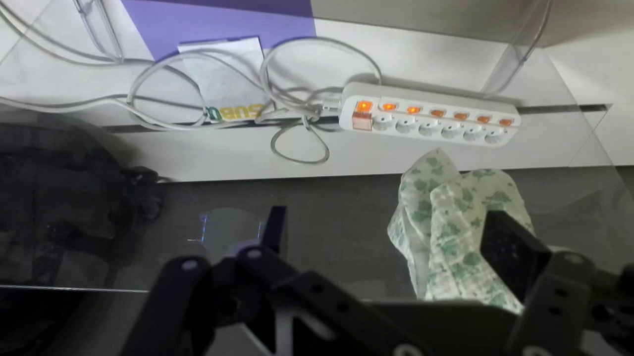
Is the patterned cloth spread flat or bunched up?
Bunched up

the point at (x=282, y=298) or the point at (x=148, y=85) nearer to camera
The point at (x=282, y=298).

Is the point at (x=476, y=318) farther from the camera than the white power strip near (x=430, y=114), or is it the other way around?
The white power strip near (x=430, y=114).

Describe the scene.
A white power strip with orange switches lies on a white surface beside tangled pale cables. Below it, a white cloth with a green pattern rests on a dark, glossy surface. Black gripper parts show along the bottom edge.

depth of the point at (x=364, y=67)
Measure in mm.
About 586 mm.

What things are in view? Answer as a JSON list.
["power strip", "cables", "patterned cloth", "purple panel", "black gripper"]

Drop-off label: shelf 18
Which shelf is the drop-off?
Shelf 18

